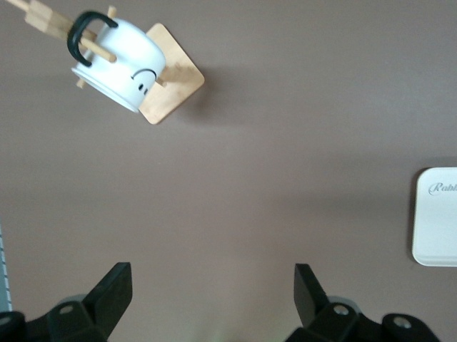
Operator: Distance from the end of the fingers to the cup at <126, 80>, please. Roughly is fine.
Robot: 28 cm
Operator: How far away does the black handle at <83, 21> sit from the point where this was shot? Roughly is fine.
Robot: 30 cm
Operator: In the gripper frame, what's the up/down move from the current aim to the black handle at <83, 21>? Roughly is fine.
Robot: 22 cm up
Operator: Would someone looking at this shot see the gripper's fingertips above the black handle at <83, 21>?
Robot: no
